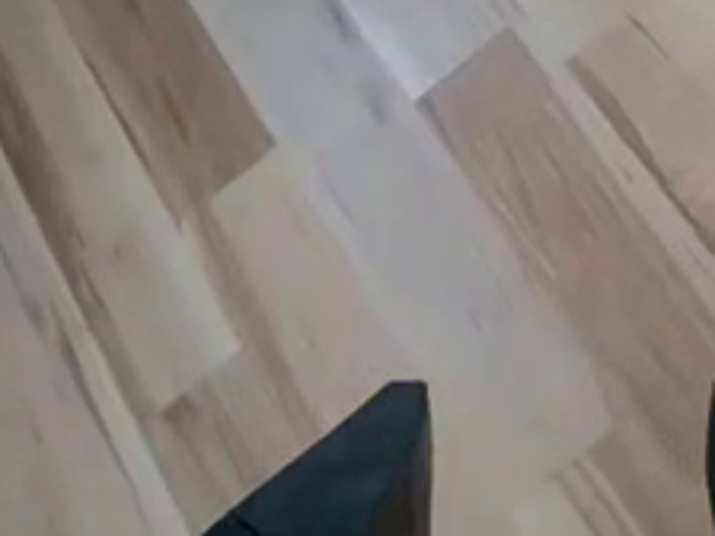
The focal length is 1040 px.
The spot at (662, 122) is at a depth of 11 inches.
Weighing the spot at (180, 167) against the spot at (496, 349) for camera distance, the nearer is the spot at (496, 349).
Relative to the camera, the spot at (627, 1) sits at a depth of 12 inches.
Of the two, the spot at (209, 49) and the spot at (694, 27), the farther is the spot at (209, 49).
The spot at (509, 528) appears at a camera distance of 11 inches.
